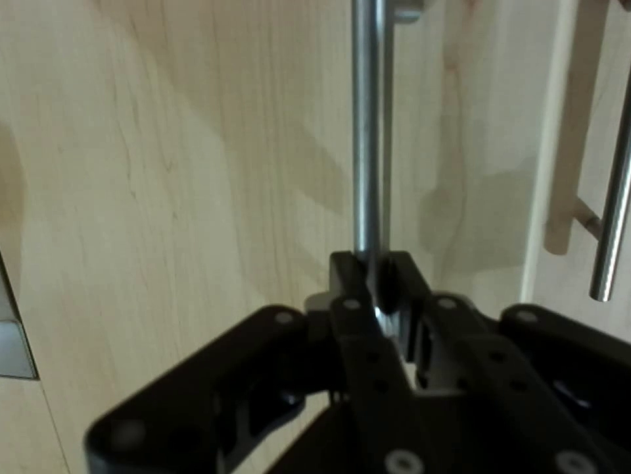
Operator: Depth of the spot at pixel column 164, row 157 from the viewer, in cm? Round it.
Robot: Its depth is about 34 cm.
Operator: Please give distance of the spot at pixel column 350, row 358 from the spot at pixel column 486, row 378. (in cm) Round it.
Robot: Somewhere around 3 cm.
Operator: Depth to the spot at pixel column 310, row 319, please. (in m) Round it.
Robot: 0.13 m, roughly.
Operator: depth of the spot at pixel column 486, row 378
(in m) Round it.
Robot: The camera is 0.09 m from the spot at pixel column 486, row 378.
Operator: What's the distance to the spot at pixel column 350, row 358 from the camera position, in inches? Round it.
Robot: The spot at pixel column 350, row 358 sits about 4 in away.
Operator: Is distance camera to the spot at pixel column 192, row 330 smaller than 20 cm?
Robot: no
